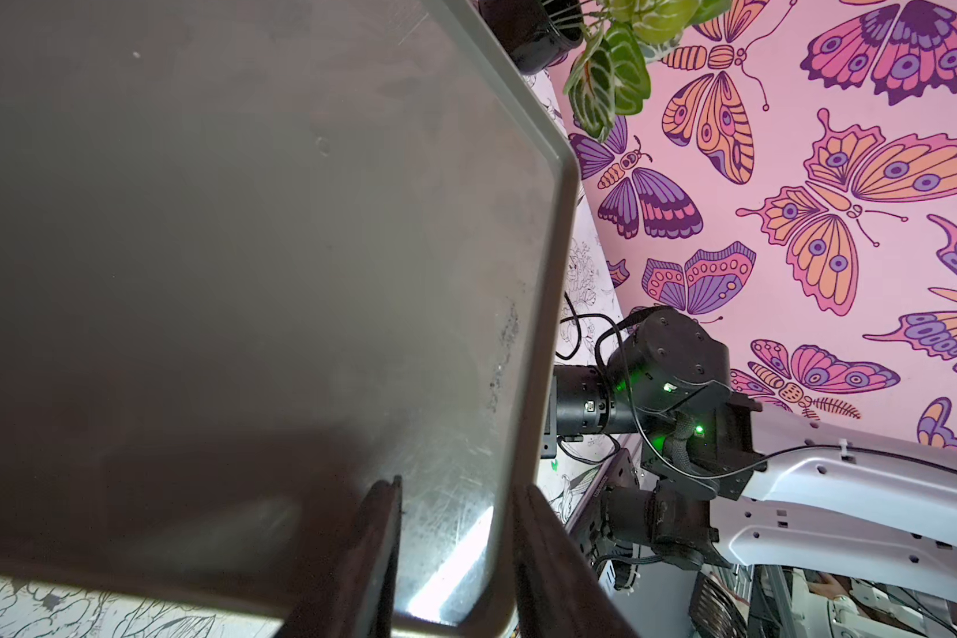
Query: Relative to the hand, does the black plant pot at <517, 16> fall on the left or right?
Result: right
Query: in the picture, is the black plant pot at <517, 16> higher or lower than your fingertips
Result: higher
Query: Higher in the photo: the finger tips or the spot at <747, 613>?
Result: the finger tips
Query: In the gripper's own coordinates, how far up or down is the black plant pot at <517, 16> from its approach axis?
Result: 5.1 inches up
